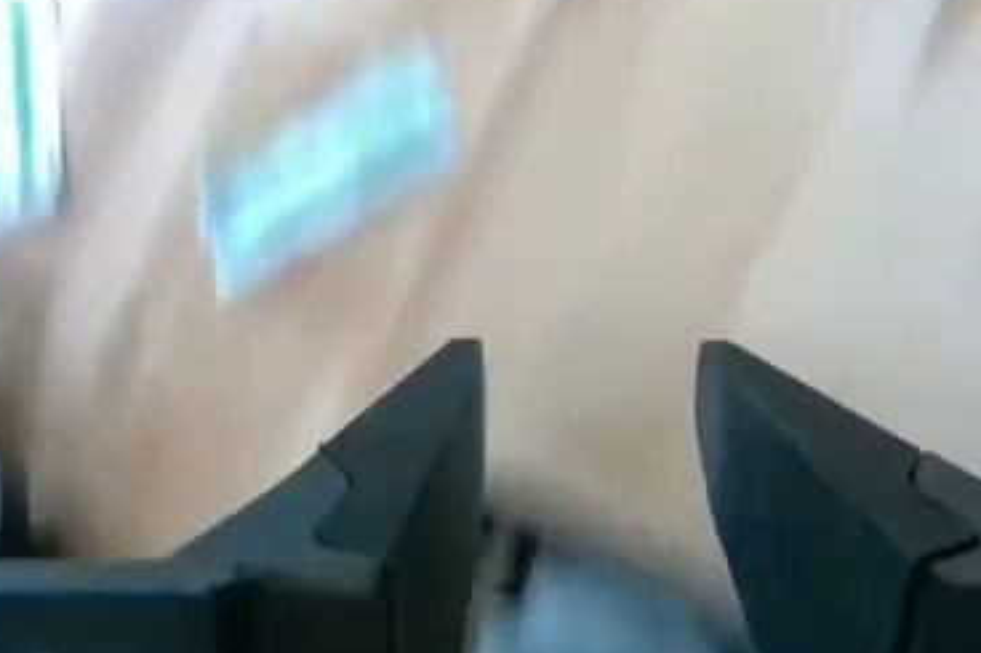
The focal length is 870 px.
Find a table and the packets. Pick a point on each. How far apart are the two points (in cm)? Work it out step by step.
Table: pixel (942, 203), depth ≈ 21.4 cm
Packets: pixel (329, 185), depth ≈ 26.7 cm
Offset in the image plane ≈ 16.4 cm
Depth offset = 26.7 − 21.4 = 5.3 cm
Straight-line distance = √(offset in the image plane² + depth offset²) = √(16.4² + 5.3²) = 17.2 cm
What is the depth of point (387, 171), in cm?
26.2
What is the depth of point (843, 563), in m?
0.068
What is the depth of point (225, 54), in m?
0.289
